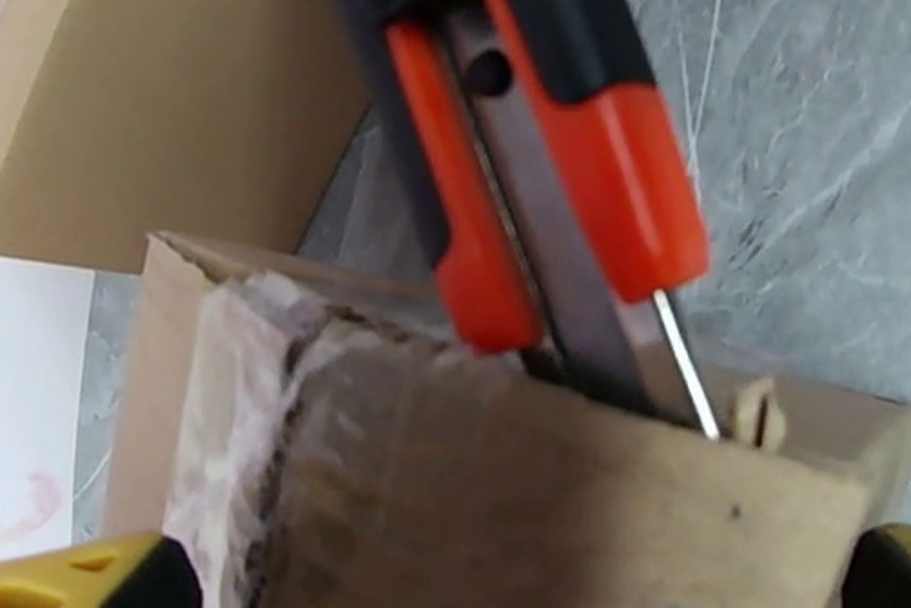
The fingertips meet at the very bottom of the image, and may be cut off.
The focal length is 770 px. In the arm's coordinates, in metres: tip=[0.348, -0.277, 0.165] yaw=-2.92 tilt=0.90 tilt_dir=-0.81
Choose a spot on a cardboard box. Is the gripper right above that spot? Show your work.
Cardboard box: pixel (126, 84)
Spot straight below the gripper: (546, 580)
Offset right in the picture ≈ -0.185 m
Offset up in the picture ≈ 0.126 m
Picture right, in the arm's axes = (cos(yaw), sin(yaw)) = (cos(-2.92), sin(-2.92)) = (-0.976, -0.220)
Picture up, in the arm's axes = (-sin(yaw), cos(yaw)) = (0.220, -0.976)
Move = offset right · picture right + offset up · picture up = -0.185 · (-0.976, -0.220) + 0.126 · (0.220, -0.976) = (0.208, -0.082) m
New position = tip + move = (0.348, -0.277) + (0.208, -0.082) = (0.556, -0.359) m
Length of the move = √(0.208² + (-0.082)²) = 0.224 m
Lined up (within 0.02 m)? 0.224 ≥ 0.02, so no
